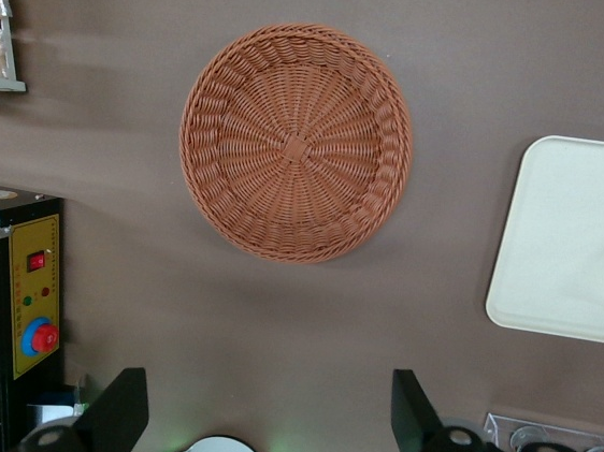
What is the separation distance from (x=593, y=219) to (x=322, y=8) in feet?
1.465

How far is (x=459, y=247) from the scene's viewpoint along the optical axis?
57.6 cm

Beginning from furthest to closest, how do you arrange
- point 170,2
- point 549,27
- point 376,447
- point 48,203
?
1. point 376,447
2. point 48,203
3. point 170,2
4. point 549,27

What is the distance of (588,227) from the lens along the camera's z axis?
0.547m

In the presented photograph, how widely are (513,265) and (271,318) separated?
1.166 ft

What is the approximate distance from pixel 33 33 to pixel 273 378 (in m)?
0.611

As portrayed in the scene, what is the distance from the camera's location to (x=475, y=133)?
21.36 inches

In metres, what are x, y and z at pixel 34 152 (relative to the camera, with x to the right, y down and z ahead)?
(-0.400, -0.109, 0.626)

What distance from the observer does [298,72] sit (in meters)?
0.544

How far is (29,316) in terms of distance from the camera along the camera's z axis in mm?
594

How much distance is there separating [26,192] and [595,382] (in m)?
0.882

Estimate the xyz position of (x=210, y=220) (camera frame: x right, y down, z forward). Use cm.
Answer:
(-12.2, -0.7, 55.5)

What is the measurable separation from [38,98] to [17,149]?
8.6 centimetres

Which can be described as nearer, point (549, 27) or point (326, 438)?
point (549, 27)

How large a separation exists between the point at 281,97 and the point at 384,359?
1.340 ft

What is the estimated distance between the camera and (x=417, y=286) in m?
0.595

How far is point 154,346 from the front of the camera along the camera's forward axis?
0.672m

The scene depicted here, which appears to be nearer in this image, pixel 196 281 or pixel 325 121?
pixel 325 121

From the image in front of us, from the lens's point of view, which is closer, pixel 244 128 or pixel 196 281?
pixel 244 128

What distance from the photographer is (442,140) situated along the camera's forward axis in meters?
0.549

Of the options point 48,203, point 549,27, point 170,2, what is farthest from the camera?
point 48,203

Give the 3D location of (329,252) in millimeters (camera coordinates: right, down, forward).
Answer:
(36, 35, 543)

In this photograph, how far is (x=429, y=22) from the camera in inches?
20.59
